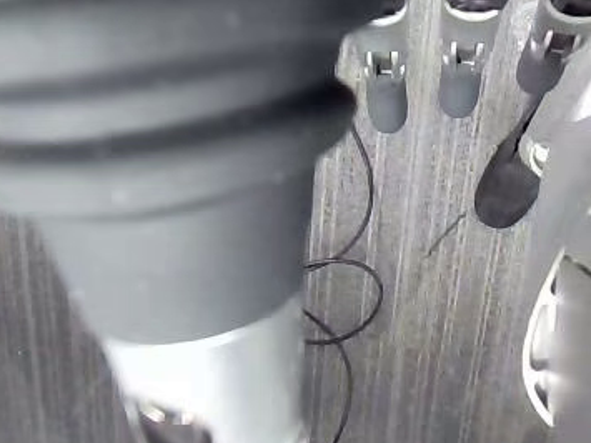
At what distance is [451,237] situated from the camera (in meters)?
0.63

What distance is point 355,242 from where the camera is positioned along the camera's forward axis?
0.67 meters

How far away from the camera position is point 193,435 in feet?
0.21

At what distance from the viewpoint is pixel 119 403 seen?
2.919 feet

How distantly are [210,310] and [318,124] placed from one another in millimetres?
23

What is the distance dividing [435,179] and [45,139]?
1.969 ft

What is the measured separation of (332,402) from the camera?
29.87 inches

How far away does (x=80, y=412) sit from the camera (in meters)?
0.92

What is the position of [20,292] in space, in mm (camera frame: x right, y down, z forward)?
(-433, 112, 884)

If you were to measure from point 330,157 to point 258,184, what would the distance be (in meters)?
0.60

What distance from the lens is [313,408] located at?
77.1cm

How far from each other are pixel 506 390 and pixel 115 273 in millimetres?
722

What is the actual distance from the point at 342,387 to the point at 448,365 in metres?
0.16

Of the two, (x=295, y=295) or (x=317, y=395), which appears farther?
(x=317, y=395)

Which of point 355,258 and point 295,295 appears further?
point 355,258

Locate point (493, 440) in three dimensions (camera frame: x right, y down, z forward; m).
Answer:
(0.281, 0.310, 0.696)

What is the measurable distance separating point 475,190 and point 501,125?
8.5cm

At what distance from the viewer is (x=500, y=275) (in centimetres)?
62.3

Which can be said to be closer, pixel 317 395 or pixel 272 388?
pixel 272 388

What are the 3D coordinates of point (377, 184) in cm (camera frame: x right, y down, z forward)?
(10.5, -4.8, 64.0)

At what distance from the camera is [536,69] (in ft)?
0.65
